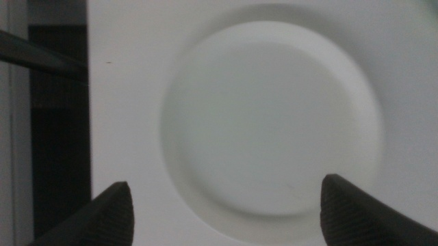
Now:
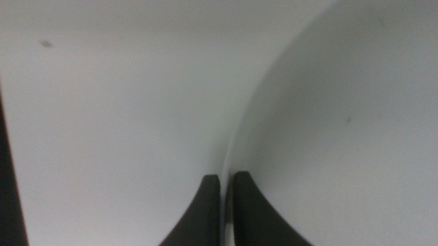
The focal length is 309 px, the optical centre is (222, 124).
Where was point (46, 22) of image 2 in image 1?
[117, 68]
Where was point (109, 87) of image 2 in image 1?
[141, 97]
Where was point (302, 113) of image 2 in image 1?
[230, 110]
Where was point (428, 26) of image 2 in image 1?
[287, 71]
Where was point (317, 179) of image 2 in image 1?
[239, 144]
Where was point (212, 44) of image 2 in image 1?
[188, 78]
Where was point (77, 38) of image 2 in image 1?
[129, 75]
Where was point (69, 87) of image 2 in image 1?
[123, 96]
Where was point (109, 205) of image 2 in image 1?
[135, 156]
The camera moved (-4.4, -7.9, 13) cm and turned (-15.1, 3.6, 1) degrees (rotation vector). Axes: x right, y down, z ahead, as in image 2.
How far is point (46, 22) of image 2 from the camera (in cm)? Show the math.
Match in image 1: (117, 68)
Lens distortion: small
Without the rotation = (117, 68) rotated by (15.1, -3.6, -1) degrees = (82, -23)
Disparity in y = -23 - 22 = -45 px
Pixels from centre = -23 - 124 = -147 px
Depth = (focal length * move down - pixels from centre * move ahead) / disparity = (309 * (-7.9) - (-147) * 13) / (-45) = (-2441.1 - (-1911)) / (-45) = -530.1 / (-45) = 11.8 cm
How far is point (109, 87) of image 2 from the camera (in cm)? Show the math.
Match in image 1: (141, 97)
Lens distortion: small
Without the rotation = (141, 97) rotated by (15.1, -3.6, -1) degrees = (113, 11)
Disparity in y = 11 - 87 = -76 px
Pixels from centre = 11 - 124 = -113 px
Depth = (focal length * move down - pixels from centre * move ahead) / disparity = (309 * (-7.9) - (-113) * 13) / (-76) = (-2441.1 - (-1469)) / (-76) = -972.1 / (-76) = 12.8 cm
